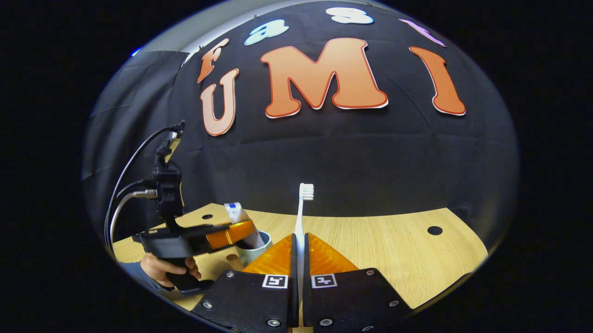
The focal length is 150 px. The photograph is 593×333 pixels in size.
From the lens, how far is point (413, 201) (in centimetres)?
37.3

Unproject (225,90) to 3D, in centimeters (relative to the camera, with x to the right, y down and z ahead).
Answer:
(-28.9, -36.1, 45.7)

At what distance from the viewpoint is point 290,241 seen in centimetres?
12.3

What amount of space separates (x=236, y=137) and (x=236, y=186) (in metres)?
0.237

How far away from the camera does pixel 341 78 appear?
0.311m

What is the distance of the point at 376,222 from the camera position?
41.0cm

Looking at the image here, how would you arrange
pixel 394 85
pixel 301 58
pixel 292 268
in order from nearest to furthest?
1. pixel 292 268
2. pixel 394 85
3. pixel 301 58

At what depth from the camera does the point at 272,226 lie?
47.5 centimetres

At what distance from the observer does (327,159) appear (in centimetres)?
42.4

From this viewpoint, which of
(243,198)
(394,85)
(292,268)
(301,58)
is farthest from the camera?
(243,198)

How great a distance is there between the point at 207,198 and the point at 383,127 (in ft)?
2.795

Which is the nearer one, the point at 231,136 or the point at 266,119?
the point at 266,119

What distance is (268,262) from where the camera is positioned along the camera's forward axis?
8.6 cm

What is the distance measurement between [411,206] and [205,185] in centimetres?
92.0

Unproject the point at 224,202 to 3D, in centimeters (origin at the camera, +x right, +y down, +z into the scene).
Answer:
(-36.8, 18.5, 66.7)

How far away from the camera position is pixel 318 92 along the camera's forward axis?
0.350m

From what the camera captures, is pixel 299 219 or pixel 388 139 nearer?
pixel 299 219

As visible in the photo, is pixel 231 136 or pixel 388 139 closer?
pixel 388 139

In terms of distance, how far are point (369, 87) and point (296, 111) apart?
21.8 centimetres

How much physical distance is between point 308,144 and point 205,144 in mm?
493

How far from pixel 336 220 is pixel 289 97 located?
18.58 inches

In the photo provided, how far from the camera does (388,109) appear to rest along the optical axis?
302 millimetres

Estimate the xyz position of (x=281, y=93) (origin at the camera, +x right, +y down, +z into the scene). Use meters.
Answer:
(-0.050, -0.260, 0.387)
